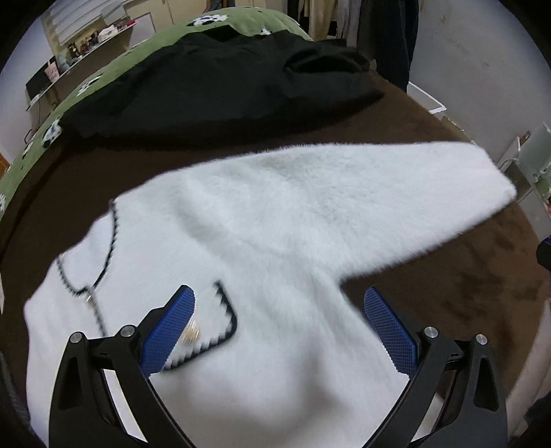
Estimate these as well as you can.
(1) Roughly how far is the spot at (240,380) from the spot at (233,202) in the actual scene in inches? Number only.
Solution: 6.7
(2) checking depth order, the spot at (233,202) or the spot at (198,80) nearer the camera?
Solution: spot at (233,202)
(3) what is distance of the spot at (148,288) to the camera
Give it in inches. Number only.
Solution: 7.1
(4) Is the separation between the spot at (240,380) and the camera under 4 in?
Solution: nope
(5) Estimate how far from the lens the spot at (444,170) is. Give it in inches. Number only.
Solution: 8.5
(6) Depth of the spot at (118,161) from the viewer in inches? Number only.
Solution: 11.4
